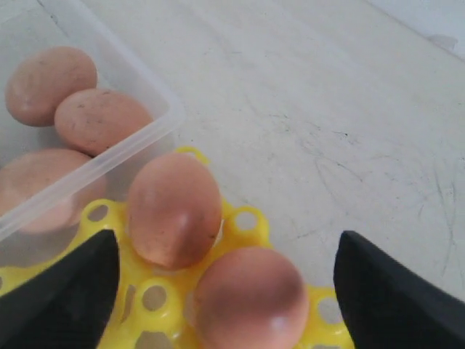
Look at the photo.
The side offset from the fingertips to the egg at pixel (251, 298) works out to 0.7cm right.
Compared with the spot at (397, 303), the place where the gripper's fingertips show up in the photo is higher.
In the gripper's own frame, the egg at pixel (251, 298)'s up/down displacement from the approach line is 1.4cm down.
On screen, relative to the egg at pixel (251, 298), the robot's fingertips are higher.
